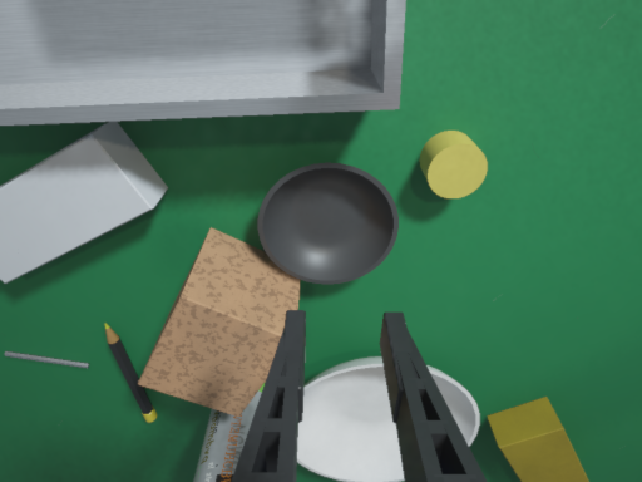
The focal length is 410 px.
Which is farther from the spot the photo was taken from, the pencil seen at <129, 374> or the cylinder seen at <453, 165>?
the pencil

Camera distance of the box seen at <222, 326> in cm?
22.4 cm

Compute the depth of the block seen at <74, 198> in camera coordinates. I need it in cm.
22.8 cm

Give me the difference in range between the spot at <8, 424> and the spot at <89, 143>, the first being farther. I need it in cm.
17.6 cm

What's the camera depth reading for the bowl seen at <327, 224> in cm?
26.5 cm

I want to know how far the spot at <549, 122> is from the camera. I need it in cm.
23.4 cm

Now determine: the spot at <186, 54> or the spot at <608, 439>, which is farther from the camera?
the spot at <608, 439>

For the spot at <326, 75> and the spot at <152, 413>, whose distance to the camera is larger?
the spot at <152, 413>

